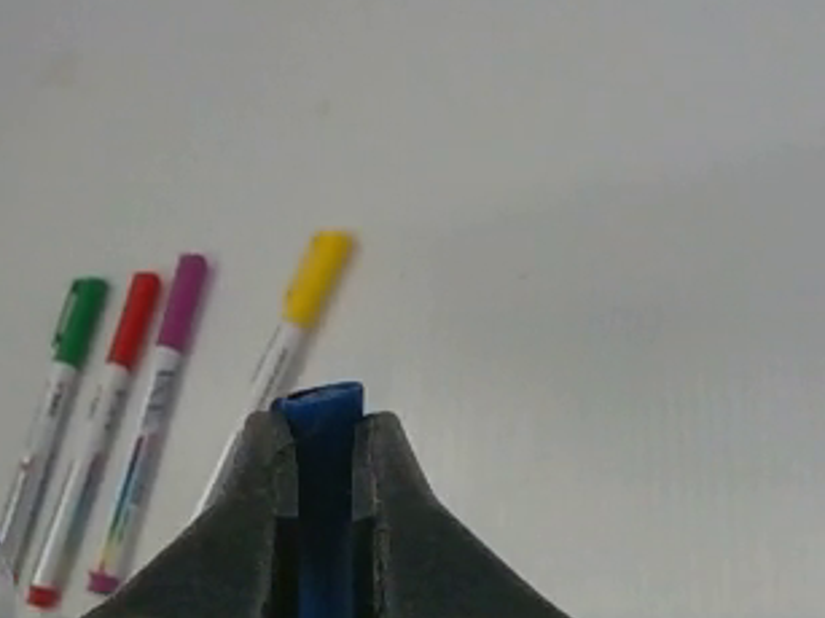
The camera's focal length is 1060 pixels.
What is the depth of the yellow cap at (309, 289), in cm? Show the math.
Physical size ≈ 4.0 cm
Endpoints: (293, 323), (338, 231)
Size in the image = √((338 - 293)² + (323 - 231)²) = 102 px
Distance from the camera = focal length · physical size / size in the image = 1060 · 4.0 / 102 = 41.6 cm
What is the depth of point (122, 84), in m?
0.52
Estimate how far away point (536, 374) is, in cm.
36.2
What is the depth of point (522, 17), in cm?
42.7
